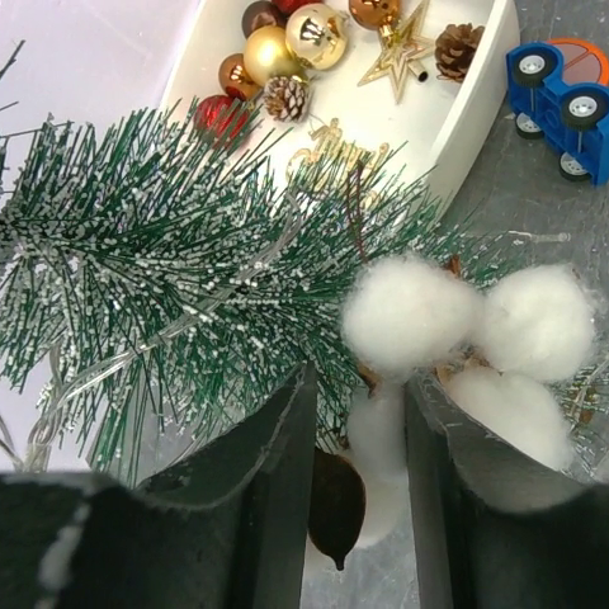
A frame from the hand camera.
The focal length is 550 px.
1. Is the white tray at column 428, row 119 situated within 670 mm of the tips of the gripper's fingers, straight-line? True or false?
true
2. In this gripper-camera view, which is closer to the fingertips: the boll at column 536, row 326 or the gold star?
boll
